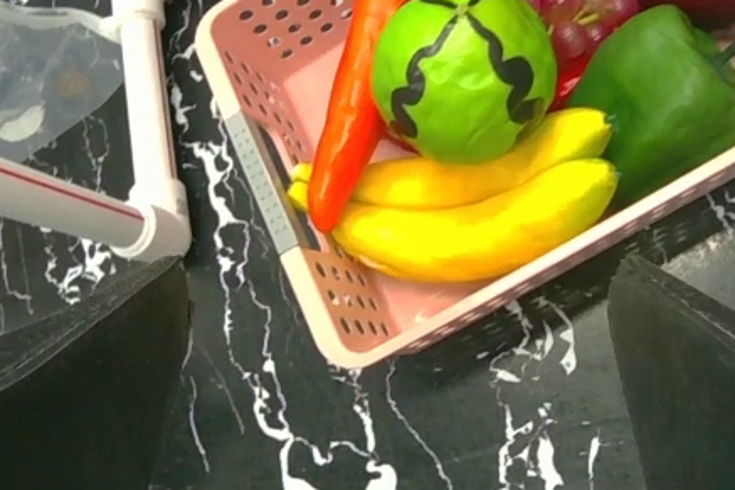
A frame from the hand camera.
### the green pepper near [660, 81] or the green fruit near [461, 68] closer to fingers
Reply in plain English.
When the green pepper near [660, 81] and the green fruit near [461, 68] are compared by distance to the fingertips, the closer is the green fruit.

